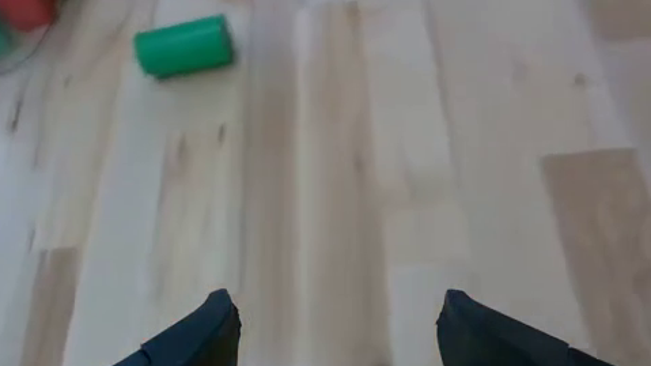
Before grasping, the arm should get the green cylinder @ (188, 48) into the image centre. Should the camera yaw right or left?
left
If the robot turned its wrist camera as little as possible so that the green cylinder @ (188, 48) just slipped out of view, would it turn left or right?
right
